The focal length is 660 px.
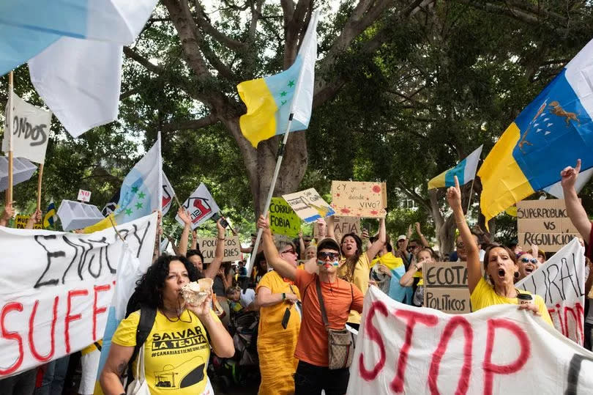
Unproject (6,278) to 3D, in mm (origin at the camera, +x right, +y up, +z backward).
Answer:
(-1776, -494, -4062)

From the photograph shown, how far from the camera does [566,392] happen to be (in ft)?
9.59

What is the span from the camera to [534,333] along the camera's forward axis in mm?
3170

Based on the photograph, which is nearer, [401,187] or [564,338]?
[564,338]

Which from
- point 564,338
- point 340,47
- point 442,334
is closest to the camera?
point 564,338

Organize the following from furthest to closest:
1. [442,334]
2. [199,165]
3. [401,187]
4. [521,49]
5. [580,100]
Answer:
[401,187], [199,165], [521,49], [580,100], [442,334]

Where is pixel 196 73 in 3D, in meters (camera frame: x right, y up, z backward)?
(-1.90, 2.36, -12.61)

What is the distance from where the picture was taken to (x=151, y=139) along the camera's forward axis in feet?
47.3

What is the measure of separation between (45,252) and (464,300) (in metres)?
3.46

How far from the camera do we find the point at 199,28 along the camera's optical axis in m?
14.9

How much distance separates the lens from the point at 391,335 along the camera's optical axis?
3.82 metres

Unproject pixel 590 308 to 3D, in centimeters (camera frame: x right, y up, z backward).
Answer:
(281, -106, -633)

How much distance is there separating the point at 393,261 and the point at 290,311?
2114mm

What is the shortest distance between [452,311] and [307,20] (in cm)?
928

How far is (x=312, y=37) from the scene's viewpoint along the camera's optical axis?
7.28m

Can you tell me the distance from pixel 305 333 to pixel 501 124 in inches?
458

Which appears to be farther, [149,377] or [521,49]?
[521,49]

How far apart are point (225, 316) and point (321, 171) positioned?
361 inches

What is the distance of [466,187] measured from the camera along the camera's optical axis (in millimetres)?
18438

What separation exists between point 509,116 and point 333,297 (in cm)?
1178

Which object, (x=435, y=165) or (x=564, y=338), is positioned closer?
(x=564, y=338)

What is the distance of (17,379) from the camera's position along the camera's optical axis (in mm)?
4633

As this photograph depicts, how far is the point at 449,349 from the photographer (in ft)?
11.5
